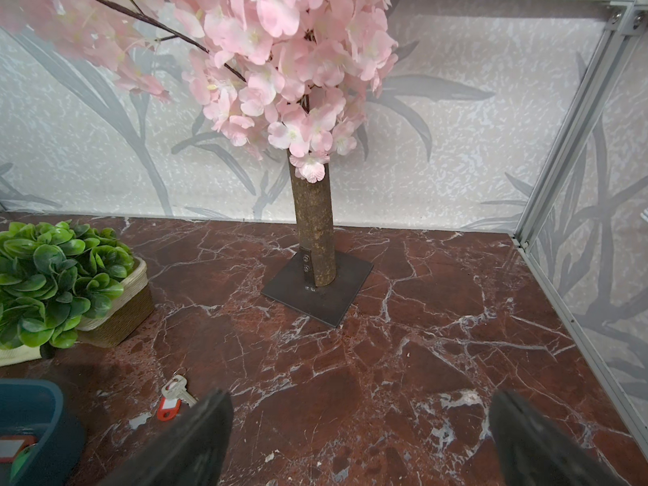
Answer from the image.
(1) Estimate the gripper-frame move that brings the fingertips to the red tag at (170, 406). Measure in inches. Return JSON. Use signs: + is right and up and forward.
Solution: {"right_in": -8.8, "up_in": -8.3, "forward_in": 5.6}
